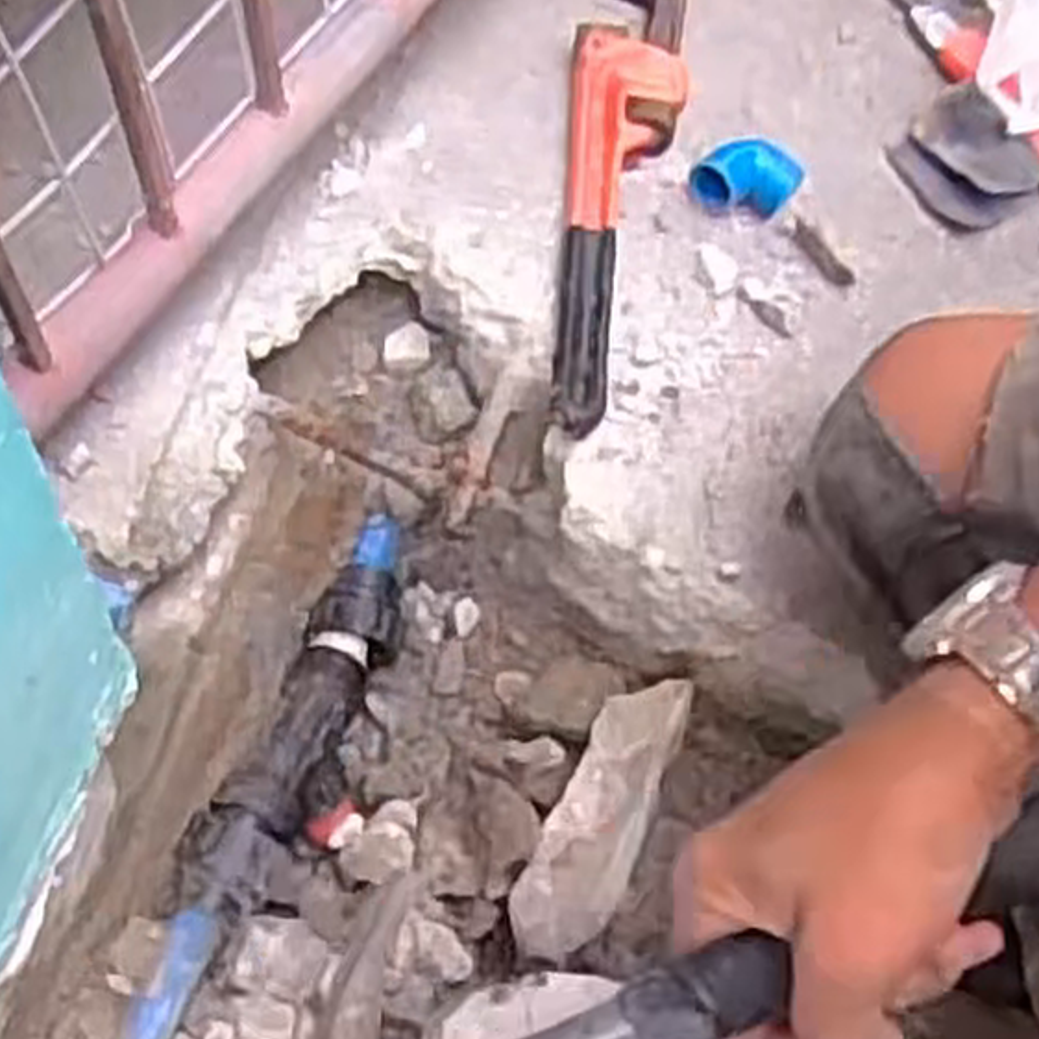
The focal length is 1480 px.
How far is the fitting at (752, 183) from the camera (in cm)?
71.4
